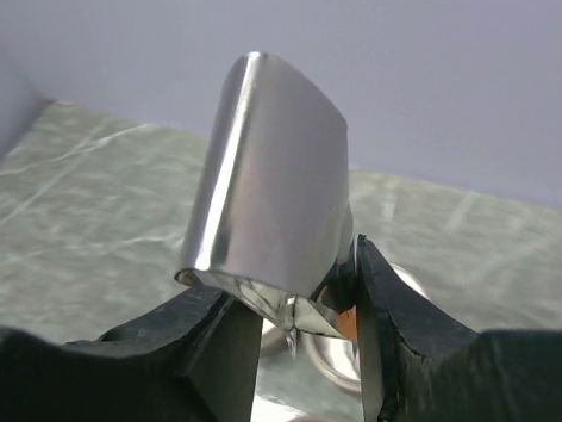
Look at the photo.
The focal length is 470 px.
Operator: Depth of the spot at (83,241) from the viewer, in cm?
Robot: Estimated at 58.3 cm.
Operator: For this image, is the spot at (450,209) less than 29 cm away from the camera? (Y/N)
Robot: N
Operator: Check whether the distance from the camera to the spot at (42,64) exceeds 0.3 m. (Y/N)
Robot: Y
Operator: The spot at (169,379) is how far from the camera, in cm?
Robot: It's roughly 6.4 cm from the lens.
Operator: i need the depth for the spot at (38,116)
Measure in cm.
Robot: Its depth is about 72.5 cm.
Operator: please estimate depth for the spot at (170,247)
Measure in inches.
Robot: The spot at (170,247) sits about 21.7 in away.
